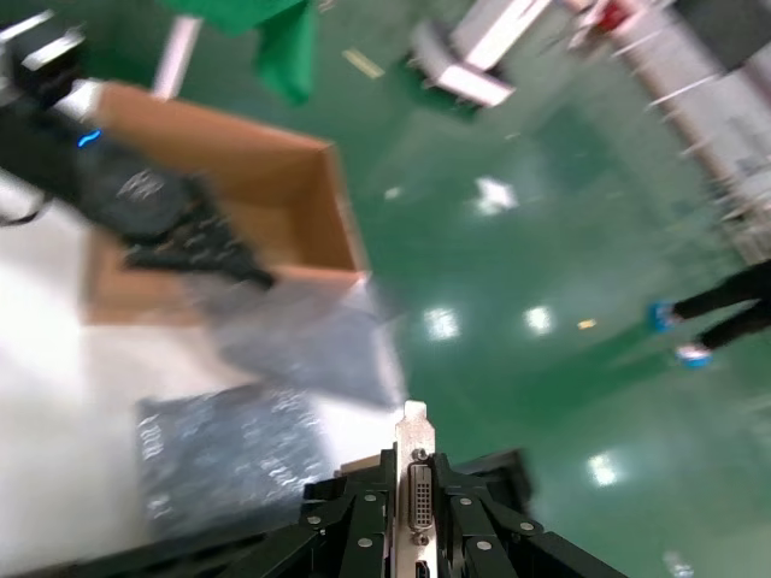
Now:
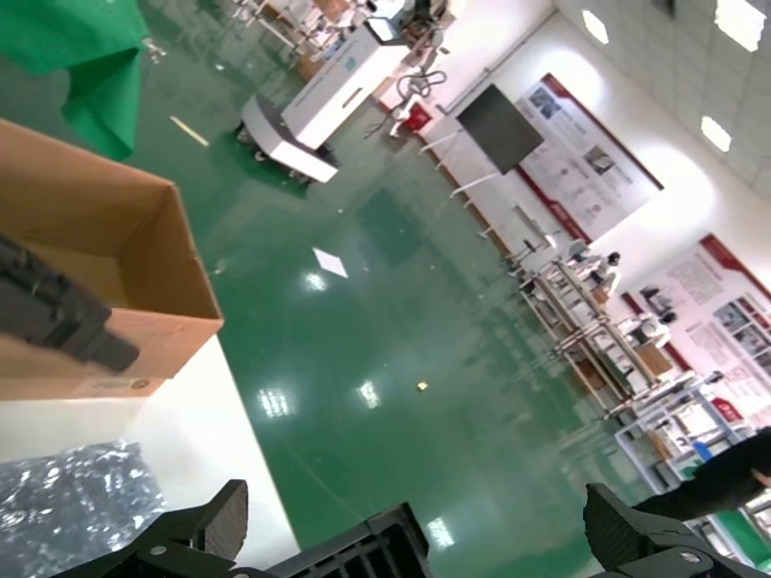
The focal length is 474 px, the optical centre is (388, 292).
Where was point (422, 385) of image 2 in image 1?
[588, 324]
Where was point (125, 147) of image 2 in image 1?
[301, 95]
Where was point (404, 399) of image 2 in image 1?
[565, 337]
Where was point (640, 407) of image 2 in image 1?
out of view
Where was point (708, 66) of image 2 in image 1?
out of view
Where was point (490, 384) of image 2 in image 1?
[672, 328]
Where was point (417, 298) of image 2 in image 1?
[592, 229]
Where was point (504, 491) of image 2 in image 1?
[672, 443]
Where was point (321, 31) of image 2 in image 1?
out of view
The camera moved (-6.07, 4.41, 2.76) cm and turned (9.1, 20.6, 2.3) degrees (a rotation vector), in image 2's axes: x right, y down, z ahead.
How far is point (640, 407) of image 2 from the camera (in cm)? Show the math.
Same point in image 1: out of view, so can't triangulate
Estimated depth ~ 614.6 cm
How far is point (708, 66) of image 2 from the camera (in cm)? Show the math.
Same point in image 1: out of view, so can't triangulate
Estimated depth ~ 540.2 cm
